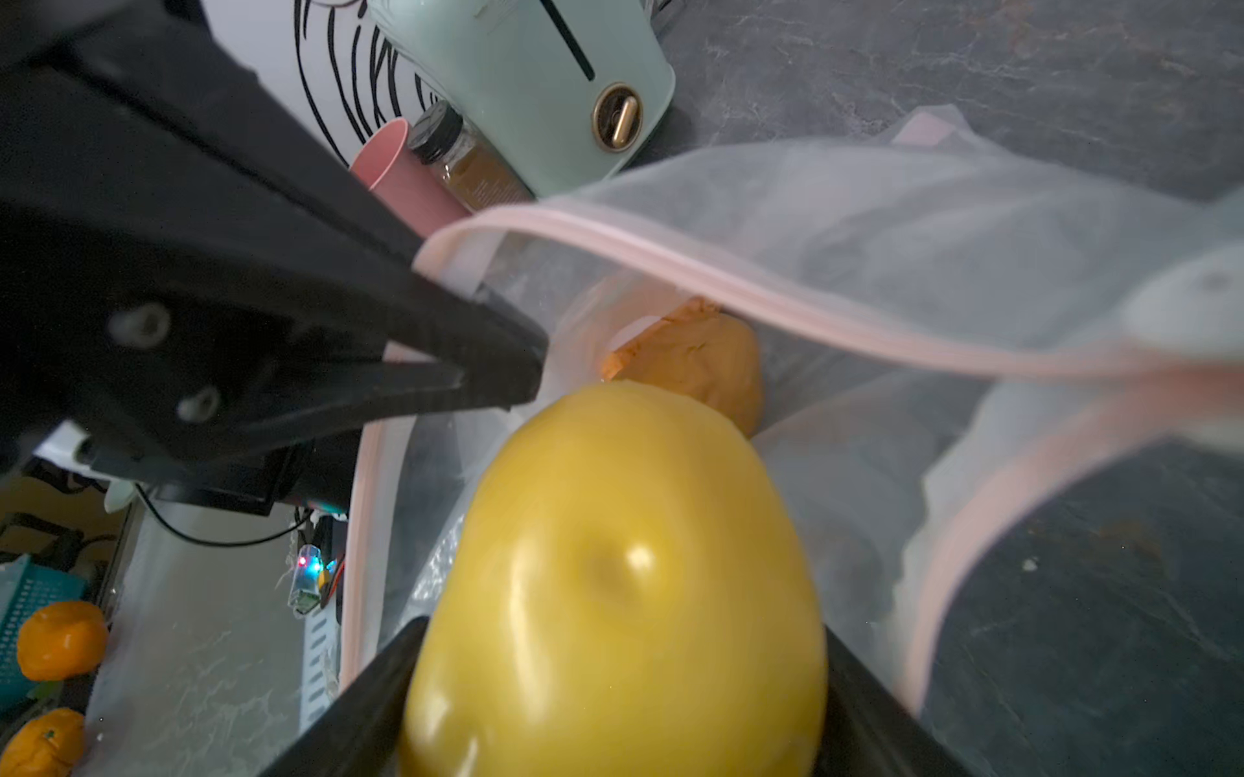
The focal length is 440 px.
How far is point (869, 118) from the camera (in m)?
0.25
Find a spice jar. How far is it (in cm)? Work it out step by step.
Position in the image: (468, 166)
Edges: (445, 187), (489, 145)
Apparent size = √((489 - 445)² + (187 - 145)²) = 61 px
Physical size ≈ 4.3 cm
Distance from the camera = focal length × physical size / apparent size = 440 × 4.3 / 61 = 31.0 cm
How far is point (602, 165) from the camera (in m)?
0.31
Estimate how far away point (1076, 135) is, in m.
0.19
